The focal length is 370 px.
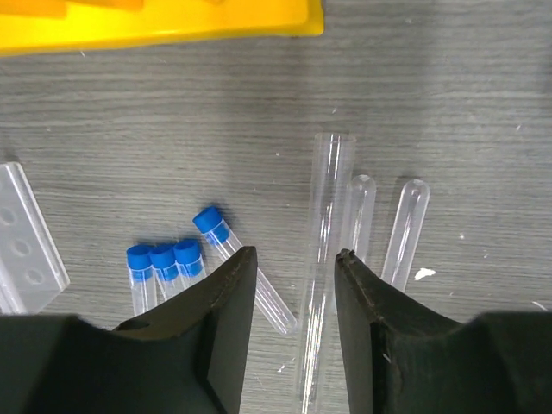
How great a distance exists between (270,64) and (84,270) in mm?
157

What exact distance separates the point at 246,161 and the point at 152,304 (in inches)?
4.07

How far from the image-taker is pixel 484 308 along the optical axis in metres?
0.192

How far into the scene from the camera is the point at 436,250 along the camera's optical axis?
0.183 m

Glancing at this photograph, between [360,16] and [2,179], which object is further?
[2,179]

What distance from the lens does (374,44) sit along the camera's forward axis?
0.497 feet

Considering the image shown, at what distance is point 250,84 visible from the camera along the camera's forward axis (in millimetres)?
165

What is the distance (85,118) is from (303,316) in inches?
5.97

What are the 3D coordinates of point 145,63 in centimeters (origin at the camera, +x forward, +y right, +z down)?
(16.9, -5.7, -6.3)

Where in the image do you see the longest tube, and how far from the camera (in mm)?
(327, 185), 178 mm

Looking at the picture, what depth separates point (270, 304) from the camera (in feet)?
0.691

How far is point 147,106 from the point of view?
17.6 centimetres

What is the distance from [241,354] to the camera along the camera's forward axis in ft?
0.374

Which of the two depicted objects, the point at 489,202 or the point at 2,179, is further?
the point at 2,179

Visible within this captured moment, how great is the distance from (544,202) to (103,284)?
23.7cm

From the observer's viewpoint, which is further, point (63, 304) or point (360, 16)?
point (63, 304)

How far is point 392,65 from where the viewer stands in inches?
6.04

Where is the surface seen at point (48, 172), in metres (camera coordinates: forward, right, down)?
(0.198, -0.116, -0.017)
